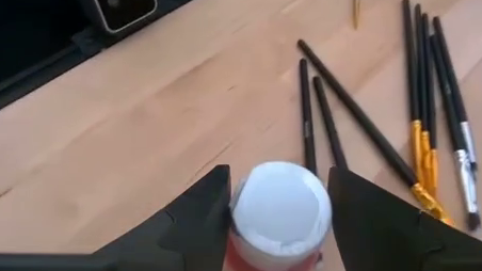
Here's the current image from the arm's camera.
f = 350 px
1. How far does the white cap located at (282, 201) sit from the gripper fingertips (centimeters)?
The gap is 1.7 centimeters.
